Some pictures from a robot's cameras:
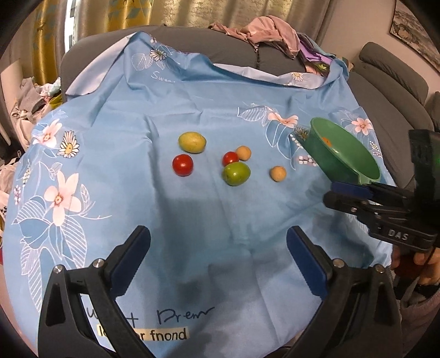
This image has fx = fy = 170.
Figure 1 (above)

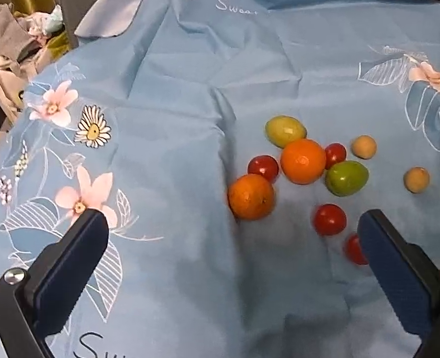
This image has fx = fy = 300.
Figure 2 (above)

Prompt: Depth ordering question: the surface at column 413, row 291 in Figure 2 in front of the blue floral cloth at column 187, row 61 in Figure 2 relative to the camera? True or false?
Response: True

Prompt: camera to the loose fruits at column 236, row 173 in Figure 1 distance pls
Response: The loose fruits at column 236, row 173 in Figure 1 appears at a camera distance of 23.5 cm.

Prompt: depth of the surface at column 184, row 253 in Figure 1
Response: In camera coordinates, the surface at column 184, row 253 in Figure 1 has a depth of 17.1 cm.

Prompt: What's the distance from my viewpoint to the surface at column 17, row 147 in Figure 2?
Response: Looking through the camera, the surface at column 17, row 147 in Figure 2 is about 36.3 cm away.

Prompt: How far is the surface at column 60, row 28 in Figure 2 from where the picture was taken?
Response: The depth at the surface at column 60, row 28 in Figure 2 is 57.8 cm.

